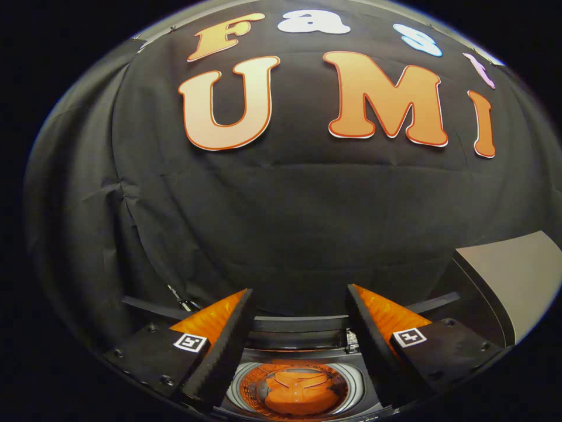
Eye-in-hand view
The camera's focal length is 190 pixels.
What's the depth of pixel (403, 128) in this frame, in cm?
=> Approximately 39cm.
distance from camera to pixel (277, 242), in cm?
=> Approximately 58cm.
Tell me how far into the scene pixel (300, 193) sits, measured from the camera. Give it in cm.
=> Approximately 51cm.
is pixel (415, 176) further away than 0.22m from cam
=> Yes.
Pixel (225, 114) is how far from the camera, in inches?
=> Approximately 18in.
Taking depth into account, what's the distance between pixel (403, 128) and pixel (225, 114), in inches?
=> Approximately 20in.
